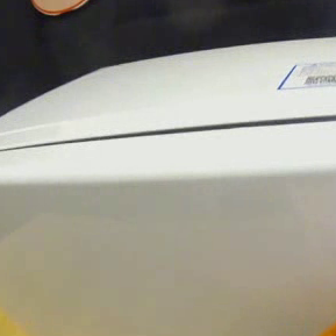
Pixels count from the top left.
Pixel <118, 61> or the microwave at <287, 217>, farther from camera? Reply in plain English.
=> Checking pixel <118, 61> against the microwave at <287, 217>, the farther from the camera turns out to be pixel <118, 61>.
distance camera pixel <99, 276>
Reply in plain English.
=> Looking through the camera, pixel <99, 276> is about 17.3 centimeters away.
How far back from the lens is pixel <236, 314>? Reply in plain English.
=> Pixel <236, 314> has a depth from the camera of 15.1 centimeters.
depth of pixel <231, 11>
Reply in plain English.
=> The image puts pixel <231, 11> at a depth of 56.7 centimeters.
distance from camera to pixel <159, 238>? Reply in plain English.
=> Measured from the camera, pixel <159, 238> is 14.1 centimeters away.
